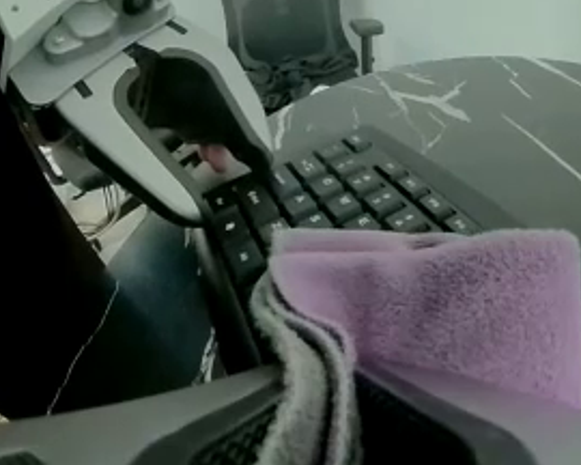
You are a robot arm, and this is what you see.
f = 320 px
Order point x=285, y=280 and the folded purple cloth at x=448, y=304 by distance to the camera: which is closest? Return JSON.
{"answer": "folded purple cloth at x=448, y=304"}
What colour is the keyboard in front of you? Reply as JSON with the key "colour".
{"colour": "black"}
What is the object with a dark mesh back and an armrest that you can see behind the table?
It is an office chair.
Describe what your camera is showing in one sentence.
A folded purple cloth is held in my gripper over a black keyboard on a dark marble-patterned table, with another gripper at the upper left and an office chair in the background.
